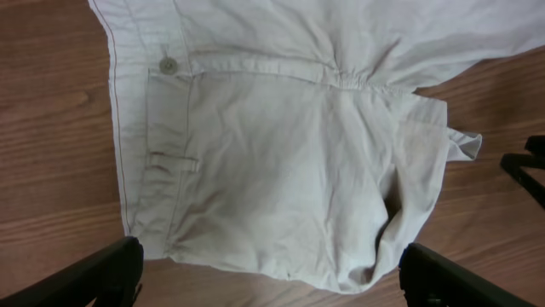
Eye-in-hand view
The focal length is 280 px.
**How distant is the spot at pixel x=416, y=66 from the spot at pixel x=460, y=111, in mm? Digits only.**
82

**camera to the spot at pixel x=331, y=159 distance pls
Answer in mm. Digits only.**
329

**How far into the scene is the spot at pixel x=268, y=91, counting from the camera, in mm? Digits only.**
304

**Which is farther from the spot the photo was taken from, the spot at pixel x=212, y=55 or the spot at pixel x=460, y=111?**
spot at pixel x=460, y=111

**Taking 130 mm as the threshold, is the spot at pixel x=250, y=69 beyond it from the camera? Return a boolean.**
true

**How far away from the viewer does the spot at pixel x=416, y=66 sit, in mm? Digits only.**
315

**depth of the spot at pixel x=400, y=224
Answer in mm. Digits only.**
336

